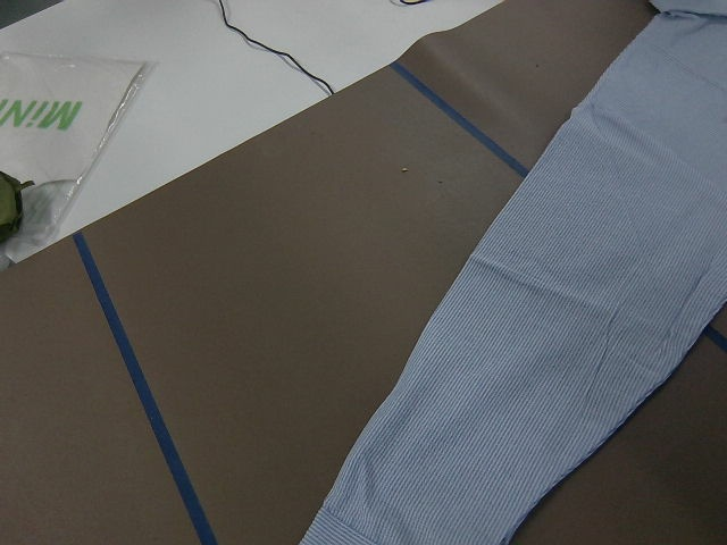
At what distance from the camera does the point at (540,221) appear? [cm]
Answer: Around 48.4 centimeters
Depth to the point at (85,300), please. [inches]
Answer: Around 19.6 inches
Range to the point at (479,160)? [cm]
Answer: Around 53.2 centimeters
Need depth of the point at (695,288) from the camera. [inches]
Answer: Around 17.0 inches
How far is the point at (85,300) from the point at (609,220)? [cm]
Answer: Around 48.9 centimeters
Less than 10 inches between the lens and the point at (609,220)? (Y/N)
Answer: N
